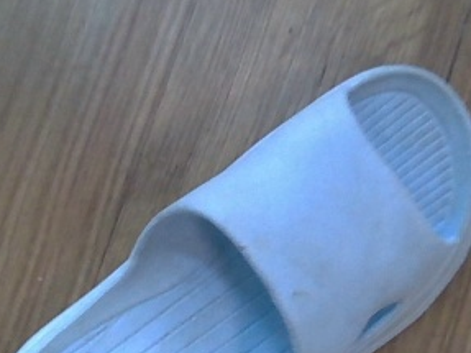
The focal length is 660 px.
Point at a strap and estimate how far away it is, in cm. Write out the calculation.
Pixel: (296, 232)
Edges: (243, 156), (366, 324)
Span in pixels = sqrt((366 - 243)**2 + (324 - 156)**2) = 208 px
Real span ~ 8.0 cm
Distance = focal length * real span / span in pixels = 660 * 8.0 / 208 = 25.4 cm
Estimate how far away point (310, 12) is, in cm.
30.3
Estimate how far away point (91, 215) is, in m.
0.290
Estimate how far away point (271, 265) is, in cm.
22.7
